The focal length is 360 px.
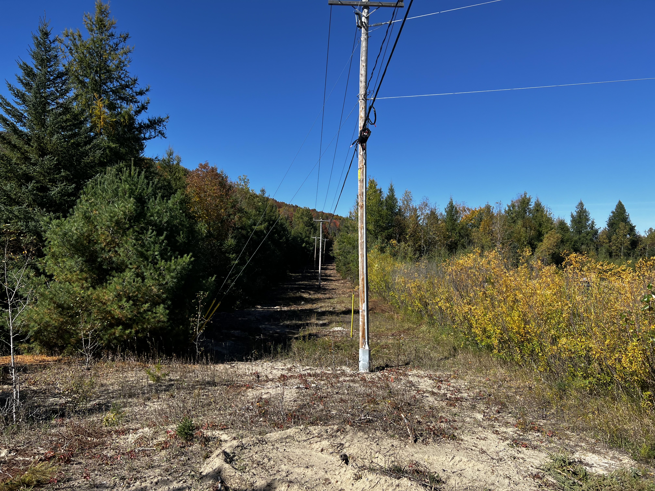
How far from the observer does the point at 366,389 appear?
6906 mm

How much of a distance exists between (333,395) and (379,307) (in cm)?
1414

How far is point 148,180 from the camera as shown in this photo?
53.4ft

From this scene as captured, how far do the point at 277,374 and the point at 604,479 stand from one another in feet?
19.9

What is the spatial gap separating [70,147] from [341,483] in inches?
597

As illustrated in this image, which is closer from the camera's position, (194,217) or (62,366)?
(62,366)

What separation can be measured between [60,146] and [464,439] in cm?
1550

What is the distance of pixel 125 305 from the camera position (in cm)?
887

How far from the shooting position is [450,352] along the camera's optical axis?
33.9ft

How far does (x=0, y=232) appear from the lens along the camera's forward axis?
475 inches

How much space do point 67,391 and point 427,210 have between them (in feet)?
117

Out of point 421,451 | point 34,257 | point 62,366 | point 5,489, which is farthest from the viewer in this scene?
point 34,257

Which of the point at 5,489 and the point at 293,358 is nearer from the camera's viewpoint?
the point at 5,489

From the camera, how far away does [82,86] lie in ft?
56.7

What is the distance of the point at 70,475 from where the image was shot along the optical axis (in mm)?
3848

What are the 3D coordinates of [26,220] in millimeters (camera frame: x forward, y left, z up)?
(12102, 9995, 838)

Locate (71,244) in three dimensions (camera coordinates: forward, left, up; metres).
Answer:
(9.35, 6.55, 0.02)

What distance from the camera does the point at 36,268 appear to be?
39.7 feet

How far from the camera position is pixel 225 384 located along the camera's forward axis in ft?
24.2

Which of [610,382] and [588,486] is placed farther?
[610,382]

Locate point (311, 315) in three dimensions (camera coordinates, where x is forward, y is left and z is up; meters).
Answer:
(19.20, 0.85, -3.71)

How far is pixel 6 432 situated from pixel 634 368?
27.6 feet

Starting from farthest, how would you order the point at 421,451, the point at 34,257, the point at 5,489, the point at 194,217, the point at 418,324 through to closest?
1. the point at 194,217
2. the point at 418,324
3. the point at 34,257
4. the point at 421,451
5. the point at 5,489
